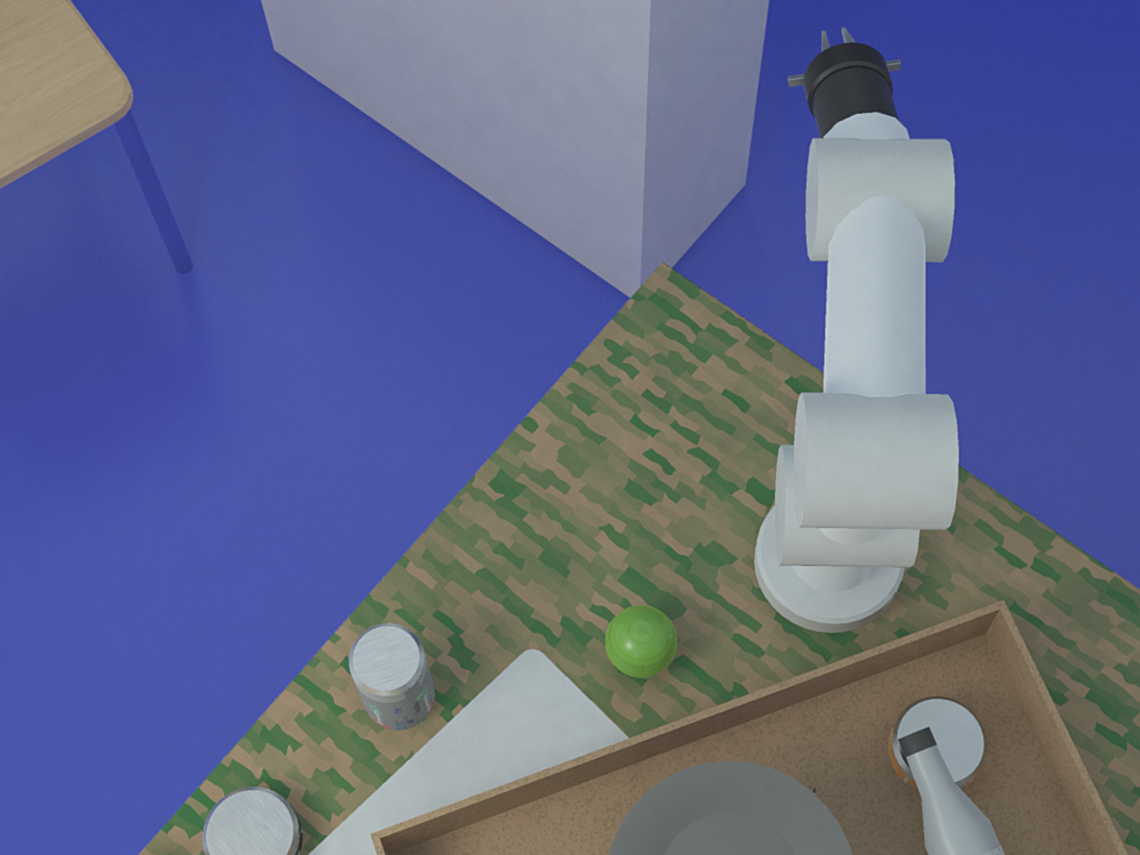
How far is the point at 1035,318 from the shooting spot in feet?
9.404

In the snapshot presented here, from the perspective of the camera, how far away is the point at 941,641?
5.762ft

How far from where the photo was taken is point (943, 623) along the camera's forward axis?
1.720m

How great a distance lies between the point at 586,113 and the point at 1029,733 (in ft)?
3.634

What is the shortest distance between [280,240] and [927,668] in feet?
4.881

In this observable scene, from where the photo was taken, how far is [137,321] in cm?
288.9

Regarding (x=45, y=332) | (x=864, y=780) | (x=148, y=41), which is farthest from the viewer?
(x=148, y=41)

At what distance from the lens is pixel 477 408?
2.822 m

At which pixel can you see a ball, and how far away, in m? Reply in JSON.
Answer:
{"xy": [641, 641], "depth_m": 1.731}

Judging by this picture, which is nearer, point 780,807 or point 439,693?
point 780,807

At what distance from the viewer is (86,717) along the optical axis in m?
2.642

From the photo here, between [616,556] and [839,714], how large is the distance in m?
0.257

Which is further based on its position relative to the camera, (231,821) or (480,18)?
(480,18)

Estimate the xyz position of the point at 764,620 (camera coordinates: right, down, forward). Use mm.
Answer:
(183, 182, 1805)

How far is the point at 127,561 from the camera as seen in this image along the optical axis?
273.3 cm

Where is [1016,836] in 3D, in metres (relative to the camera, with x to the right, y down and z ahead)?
(0.399, 0.365, 1.714)

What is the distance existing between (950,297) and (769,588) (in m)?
1.214

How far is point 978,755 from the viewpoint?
1.709 m
